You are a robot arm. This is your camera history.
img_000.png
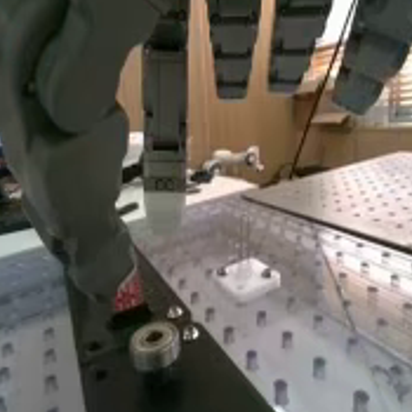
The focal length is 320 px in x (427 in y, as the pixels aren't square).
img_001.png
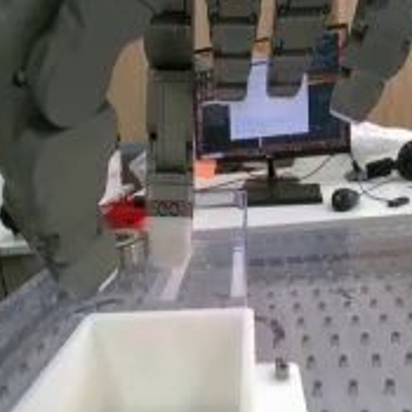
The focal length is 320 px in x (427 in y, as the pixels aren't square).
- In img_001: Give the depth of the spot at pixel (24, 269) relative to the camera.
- about 84.3 cm
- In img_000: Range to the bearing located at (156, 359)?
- about 14.2 cm
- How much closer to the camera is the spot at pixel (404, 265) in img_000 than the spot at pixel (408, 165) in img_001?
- 77.3 cm
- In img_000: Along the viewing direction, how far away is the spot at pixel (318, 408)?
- about 13.6 cm
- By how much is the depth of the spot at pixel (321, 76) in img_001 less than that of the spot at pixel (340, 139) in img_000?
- 178.8 cm
